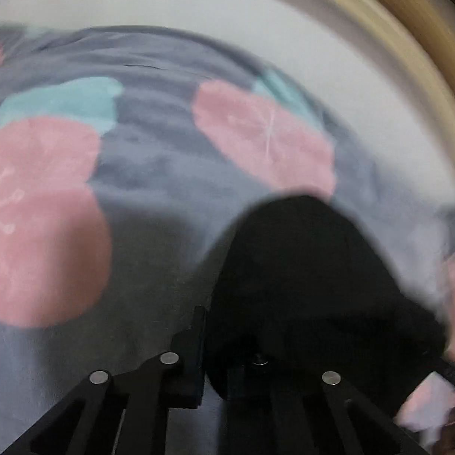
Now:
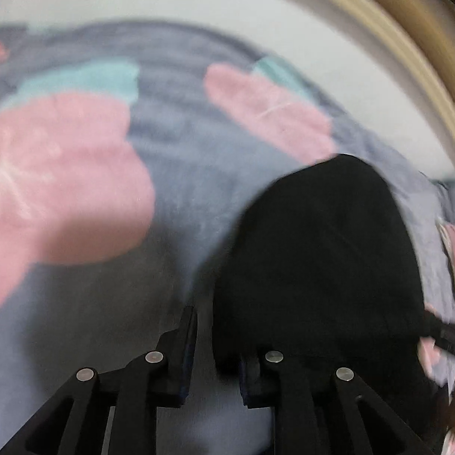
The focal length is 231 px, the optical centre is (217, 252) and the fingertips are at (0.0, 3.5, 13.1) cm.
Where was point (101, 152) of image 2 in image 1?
[62, 198]
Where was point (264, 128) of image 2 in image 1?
[254, 159]
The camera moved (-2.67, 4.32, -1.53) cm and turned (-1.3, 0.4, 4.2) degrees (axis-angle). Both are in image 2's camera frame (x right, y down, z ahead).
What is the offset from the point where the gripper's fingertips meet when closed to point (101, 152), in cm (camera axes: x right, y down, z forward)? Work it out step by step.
Match in image 1: (62, 198)
Lens distortion: too large to triangulate
Estimated depth ≈ 14.9 cm
Right of the camera ≈ -8.9 cm
Down from the camera ≈ -7.7 cm
Offset = (right, down, depth) − fingertips = (-8.9, -7.7, 14.9) − (0.0, 3.5, 13.1) = (-8.9, -11.2, 1.8) cm
Between the fingers? no
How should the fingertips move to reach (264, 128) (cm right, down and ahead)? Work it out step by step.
Match in image 1: (254, 159)
Lens distortion: too large to triangulate
Estimated depth ≈ 24.7 cm
Right of the camera ≈ 5.7 cm
Down from the camera ≈ -15.1 cm
Offset = (right, down, depth) − fingertips = (5.7, -15.1, 24.7) − (0.0, 3.5, 13.1) = (5.7, -18.6, 11.6) cm
Between the fingers? no
